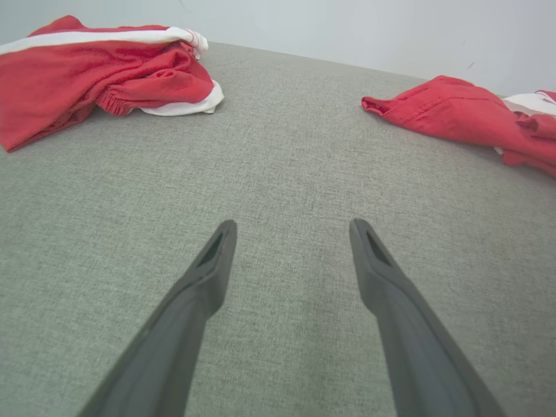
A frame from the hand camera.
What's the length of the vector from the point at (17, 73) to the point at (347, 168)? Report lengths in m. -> 0.263 m
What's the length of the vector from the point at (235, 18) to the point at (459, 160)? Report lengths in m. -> 0.538 m
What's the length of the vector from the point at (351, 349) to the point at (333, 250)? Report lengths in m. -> 0.056 m
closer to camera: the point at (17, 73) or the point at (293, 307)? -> the point at (293, 307)
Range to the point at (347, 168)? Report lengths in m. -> 0.212 m
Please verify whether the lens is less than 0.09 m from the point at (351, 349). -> no
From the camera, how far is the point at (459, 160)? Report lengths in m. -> 0.227 m
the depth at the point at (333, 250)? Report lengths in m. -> 0.169 m
